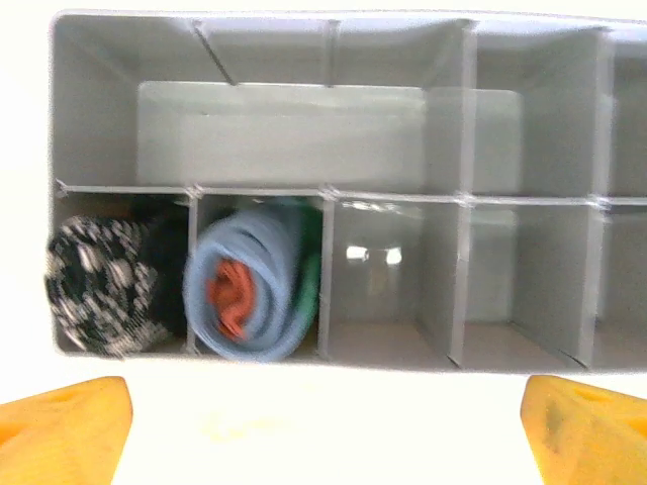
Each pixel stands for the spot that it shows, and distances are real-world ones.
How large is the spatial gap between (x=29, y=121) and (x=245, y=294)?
8.29 inches

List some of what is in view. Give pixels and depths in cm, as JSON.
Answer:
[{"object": "blue-teal sock", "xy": [254, 293], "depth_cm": 15.9}, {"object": "black sock", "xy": [102, 288], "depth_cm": 16.4}, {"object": "grey organizer", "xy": [284, 132], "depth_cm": 25.4}]

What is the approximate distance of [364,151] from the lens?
0.833ft

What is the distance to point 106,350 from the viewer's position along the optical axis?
169mm

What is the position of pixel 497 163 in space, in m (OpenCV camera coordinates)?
(0.111, -0.054, 0.253)

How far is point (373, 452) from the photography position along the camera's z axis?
266mm

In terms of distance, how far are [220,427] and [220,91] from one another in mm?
221

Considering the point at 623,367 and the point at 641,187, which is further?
the point at 641,187

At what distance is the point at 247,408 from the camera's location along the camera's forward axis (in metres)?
0.26

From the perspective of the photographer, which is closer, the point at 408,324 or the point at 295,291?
the point at 295,291

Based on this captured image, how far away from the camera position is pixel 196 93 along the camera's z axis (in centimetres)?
25.2

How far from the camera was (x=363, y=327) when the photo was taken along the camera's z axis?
9.48 inches

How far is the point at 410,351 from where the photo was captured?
0.20 m

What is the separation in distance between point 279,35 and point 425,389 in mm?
228

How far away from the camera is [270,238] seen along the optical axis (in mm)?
168

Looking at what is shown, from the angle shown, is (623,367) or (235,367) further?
(235,367)

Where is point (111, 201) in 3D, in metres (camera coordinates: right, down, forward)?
(-0.110, -0.023, 0.204)

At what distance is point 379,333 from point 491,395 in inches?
3.94
